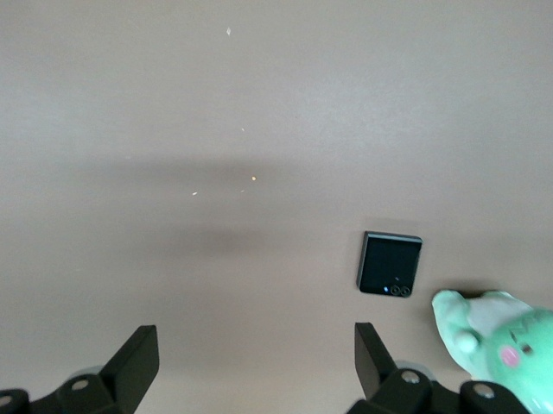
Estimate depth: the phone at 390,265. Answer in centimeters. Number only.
43.6

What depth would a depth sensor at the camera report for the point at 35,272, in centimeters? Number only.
47.2

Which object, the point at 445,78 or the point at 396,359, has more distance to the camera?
point at 396,359

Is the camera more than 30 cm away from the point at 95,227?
Yes

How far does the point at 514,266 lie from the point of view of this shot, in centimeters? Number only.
43.6

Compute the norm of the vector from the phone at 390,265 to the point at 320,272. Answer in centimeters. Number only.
9.3

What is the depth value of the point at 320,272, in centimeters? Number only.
45.1

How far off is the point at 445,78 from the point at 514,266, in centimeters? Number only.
26.0

